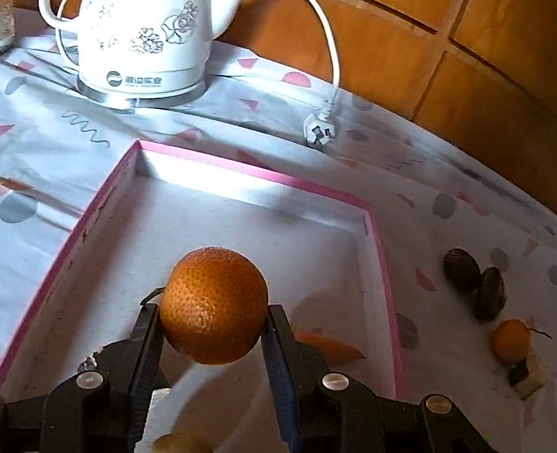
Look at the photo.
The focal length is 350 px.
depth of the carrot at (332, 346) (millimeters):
188
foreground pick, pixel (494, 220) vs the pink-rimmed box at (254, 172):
pink-rimmed box at (254, 172)
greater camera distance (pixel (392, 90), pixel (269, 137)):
pixel (392, 90)
